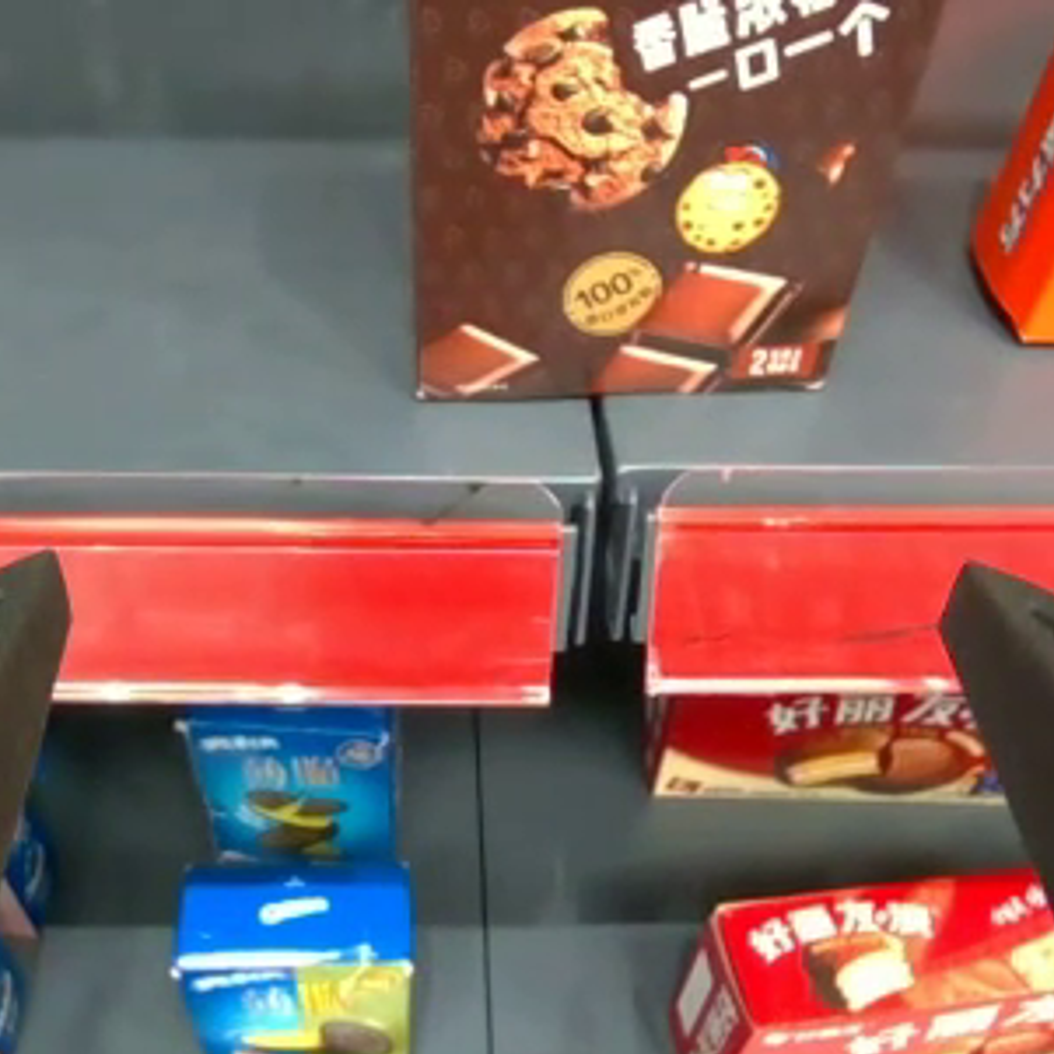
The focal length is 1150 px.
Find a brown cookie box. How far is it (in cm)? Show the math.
Location: (667, 194)
Edges: (414, 201), (884, 201)
Span in the image = 884 − 414 = 470 px
Actual span ≈ 8.5 cm
Depth = focal length × actual span ÷ span in the image = 1150 × 8.5 ÷ 470 = 20.8 cm
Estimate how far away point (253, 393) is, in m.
0.244
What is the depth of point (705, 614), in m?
0.229
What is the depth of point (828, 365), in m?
0.234
